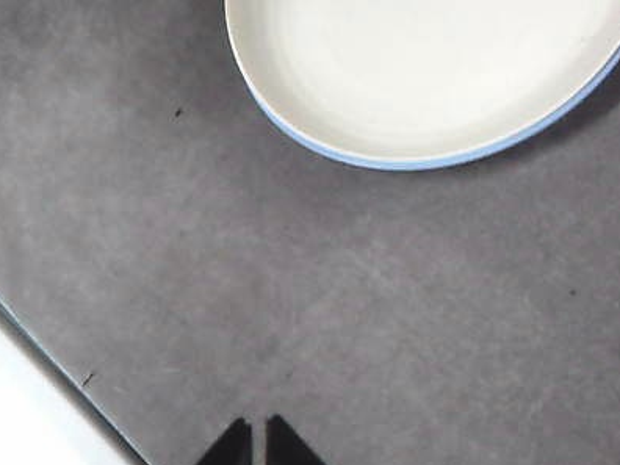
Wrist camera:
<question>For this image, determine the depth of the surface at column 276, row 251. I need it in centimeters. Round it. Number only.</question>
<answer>36</answer>
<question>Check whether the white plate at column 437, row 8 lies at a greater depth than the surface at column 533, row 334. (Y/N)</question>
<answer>Y</answer>
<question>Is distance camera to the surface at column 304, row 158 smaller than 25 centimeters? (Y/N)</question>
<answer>N</answer>
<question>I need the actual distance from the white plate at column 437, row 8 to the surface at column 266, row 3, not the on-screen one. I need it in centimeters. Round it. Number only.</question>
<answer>9</answer>
